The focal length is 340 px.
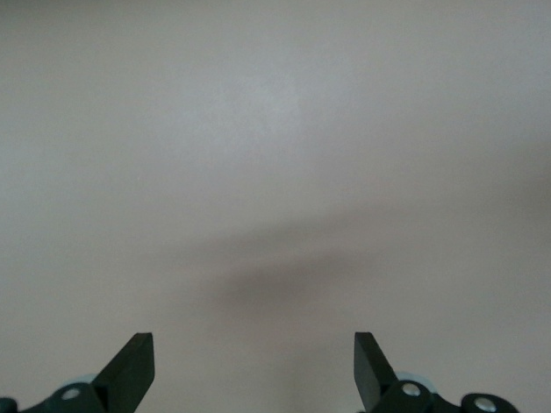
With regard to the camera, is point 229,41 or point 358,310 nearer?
point 229,41

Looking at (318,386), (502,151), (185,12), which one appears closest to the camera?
(185,12)

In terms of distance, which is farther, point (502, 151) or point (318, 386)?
point (318, 386)

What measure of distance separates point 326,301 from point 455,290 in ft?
0.72

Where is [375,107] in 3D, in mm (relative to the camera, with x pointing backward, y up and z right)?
(-524, 153, 154)

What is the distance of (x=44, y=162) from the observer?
532 millimetres

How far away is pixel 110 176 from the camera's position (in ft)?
1.76

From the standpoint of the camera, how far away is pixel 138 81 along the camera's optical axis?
20.28 inches

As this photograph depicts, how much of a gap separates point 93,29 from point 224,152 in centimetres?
26.3

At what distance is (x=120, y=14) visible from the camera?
1.643 ft

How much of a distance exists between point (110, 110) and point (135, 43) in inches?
4.23

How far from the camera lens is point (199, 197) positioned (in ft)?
1.78

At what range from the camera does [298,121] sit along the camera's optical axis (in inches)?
20.71

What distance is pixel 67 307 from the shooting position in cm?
56.8

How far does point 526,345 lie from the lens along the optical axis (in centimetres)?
58.4

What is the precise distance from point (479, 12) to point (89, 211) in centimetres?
67.5

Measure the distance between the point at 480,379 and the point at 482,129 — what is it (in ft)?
1.42

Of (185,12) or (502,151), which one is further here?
(502,151)

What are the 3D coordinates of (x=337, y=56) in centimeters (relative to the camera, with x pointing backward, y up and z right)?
(-51.2, 22.6, 9.3)

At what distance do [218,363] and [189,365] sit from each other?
52mm

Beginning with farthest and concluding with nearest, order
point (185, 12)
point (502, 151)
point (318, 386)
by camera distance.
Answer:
1. point (318, 386)
2. point (502, 151)
3. point (185, 12)

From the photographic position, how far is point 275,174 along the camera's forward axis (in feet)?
1.76

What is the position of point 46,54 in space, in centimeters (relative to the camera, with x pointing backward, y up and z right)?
(-50.8, 22.8, -34.4)
